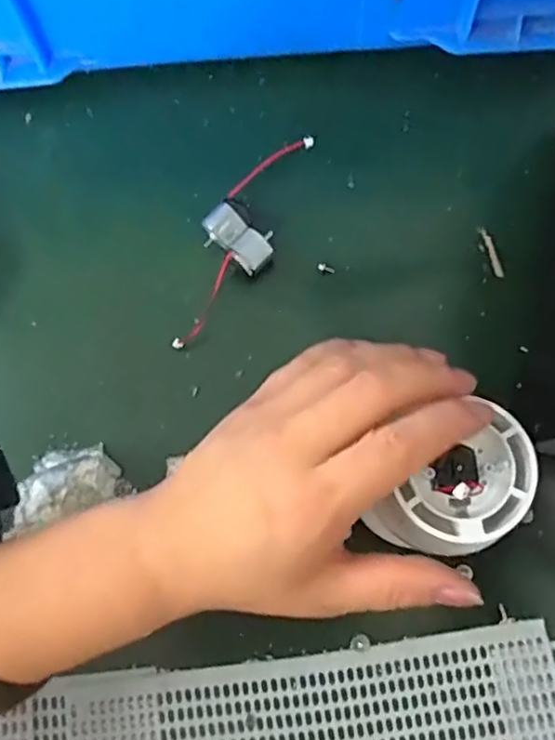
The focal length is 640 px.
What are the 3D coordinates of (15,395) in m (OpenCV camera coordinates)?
(-0.138, 0.013, 0.336)

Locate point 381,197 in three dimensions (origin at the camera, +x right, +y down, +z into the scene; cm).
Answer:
(5.7, -9.4, 35.4)

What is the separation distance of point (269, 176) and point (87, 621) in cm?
24.0

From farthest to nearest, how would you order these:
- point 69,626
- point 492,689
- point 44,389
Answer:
1. point 44,389
2. point 492,689
3. point 69,626

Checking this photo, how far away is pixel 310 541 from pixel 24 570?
0.11 m

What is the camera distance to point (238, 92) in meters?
0.36

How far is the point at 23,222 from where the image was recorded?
358mm

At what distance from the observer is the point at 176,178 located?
356 millimetres

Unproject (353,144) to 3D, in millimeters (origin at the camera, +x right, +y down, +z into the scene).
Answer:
(42, -125, 358)

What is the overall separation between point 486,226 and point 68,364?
23.6cm

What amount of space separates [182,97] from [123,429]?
18.9cm

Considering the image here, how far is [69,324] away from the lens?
346 mm

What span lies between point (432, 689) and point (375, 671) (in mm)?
27

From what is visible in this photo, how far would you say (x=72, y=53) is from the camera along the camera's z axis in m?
0.34

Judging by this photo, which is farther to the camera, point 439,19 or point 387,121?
point 387,121

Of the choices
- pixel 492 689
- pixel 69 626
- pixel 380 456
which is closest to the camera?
pixel 380 456

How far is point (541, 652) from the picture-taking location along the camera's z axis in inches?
11.89

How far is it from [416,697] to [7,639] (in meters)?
0.18

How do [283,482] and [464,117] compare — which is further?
[464,117]

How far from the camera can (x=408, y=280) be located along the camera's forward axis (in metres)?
0.35

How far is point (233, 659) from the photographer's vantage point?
0.997ft

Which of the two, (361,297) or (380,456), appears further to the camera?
(361,297)

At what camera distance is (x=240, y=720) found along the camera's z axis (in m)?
0.30
